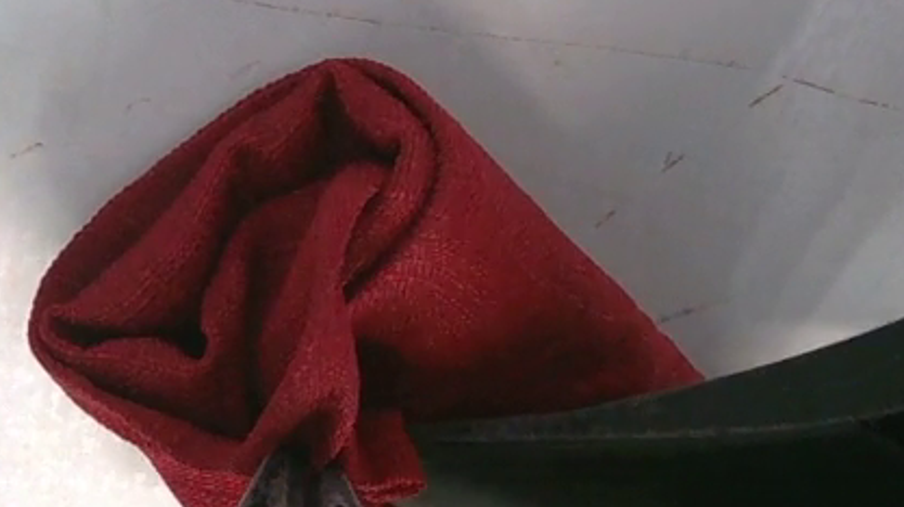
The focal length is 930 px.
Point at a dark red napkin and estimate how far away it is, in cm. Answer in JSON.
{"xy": [324, 291], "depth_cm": 13.8}
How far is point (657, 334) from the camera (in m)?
0.179
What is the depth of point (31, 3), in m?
0.128
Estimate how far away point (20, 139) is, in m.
0.139
